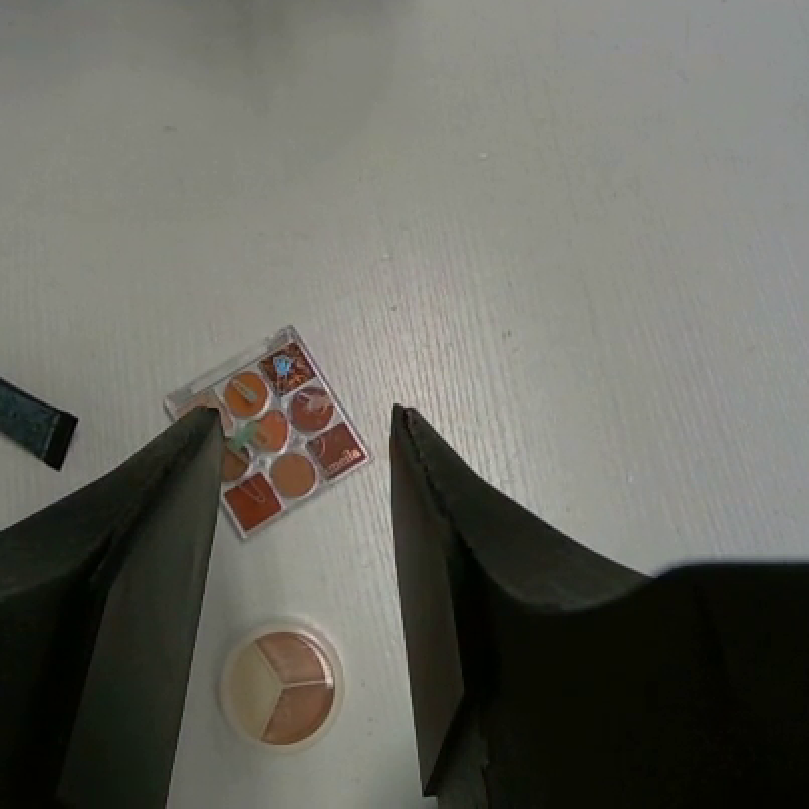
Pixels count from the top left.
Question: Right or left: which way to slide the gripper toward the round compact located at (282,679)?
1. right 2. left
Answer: 2. left

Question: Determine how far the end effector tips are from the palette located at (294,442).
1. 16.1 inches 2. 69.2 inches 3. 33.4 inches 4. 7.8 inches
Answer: 4. 7.8 inches

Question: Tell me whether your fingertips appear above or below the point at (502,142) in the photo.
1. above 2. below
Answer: 2. below

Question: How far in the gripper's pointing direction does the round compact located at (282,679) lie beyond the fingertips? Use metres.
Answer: 0.009 metres

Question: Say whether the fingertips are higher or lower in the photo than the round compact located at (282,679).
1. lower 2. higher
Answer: 2. higher

